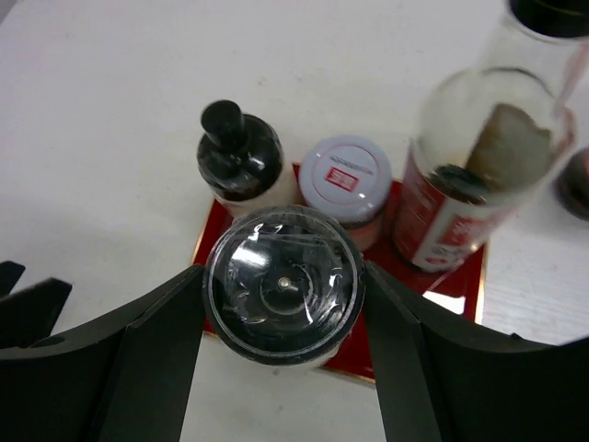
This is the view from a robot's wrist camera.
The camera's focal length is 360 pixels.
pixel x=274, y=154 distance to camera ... 24.6cm
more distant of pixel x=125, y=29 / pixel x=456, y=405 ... pixel x=125, y=29
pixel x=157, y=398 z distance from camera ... 9.4cm
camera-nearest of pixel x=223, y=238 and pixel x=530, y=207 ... pixel x=223, y=238
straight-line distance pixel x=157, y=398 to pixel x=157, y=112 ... 38.0cm
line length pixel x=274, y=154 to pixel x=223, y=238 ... 11.6cm
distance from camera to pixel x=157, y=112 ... 41.0cm
